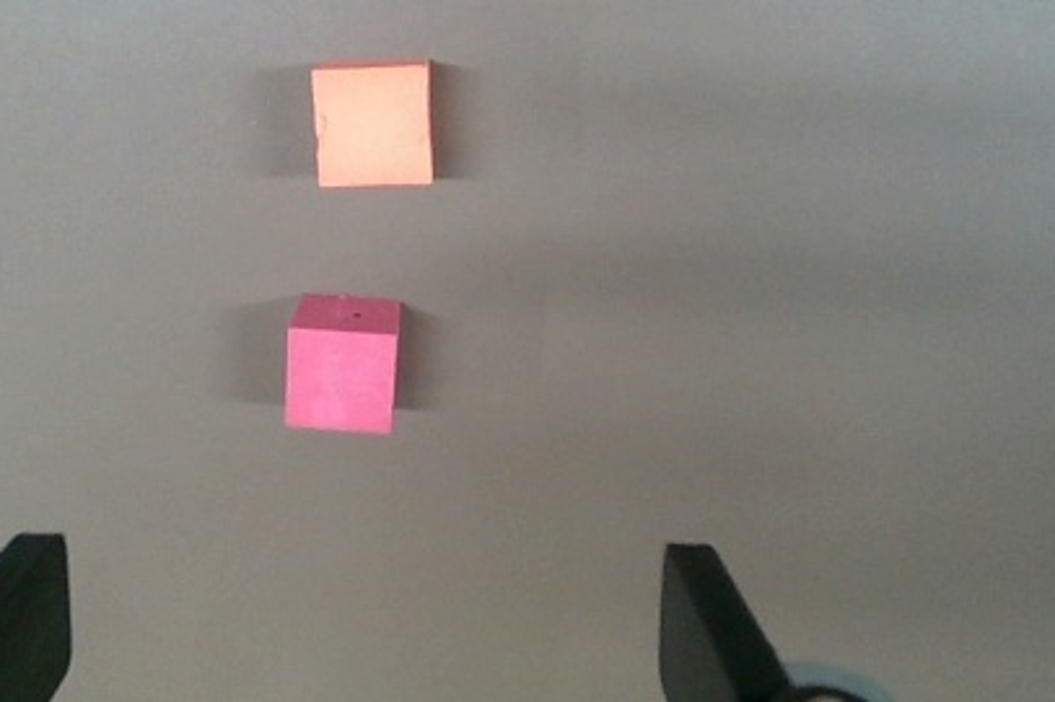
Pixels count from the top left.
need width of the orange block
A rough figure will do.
around 6 cm

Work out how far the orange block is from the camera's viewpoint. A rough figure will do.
around 52 cm

